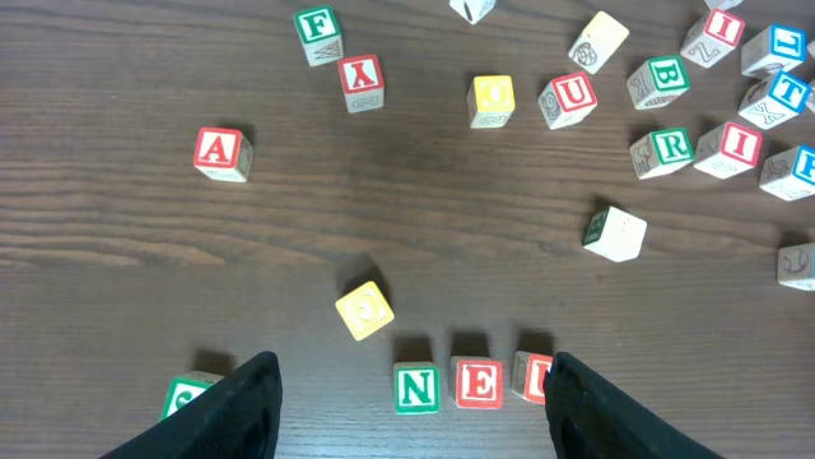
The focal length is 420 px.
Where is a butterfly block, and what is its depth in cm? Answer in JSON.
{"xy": [729, 147], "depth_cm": 32.1}
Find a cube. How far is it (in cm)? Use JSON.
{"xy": [224, 152], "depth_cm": 29.4}
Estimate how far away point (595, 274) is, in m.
0.32
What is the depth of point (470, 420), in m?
0.30
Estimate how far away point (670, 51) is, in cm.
37.1
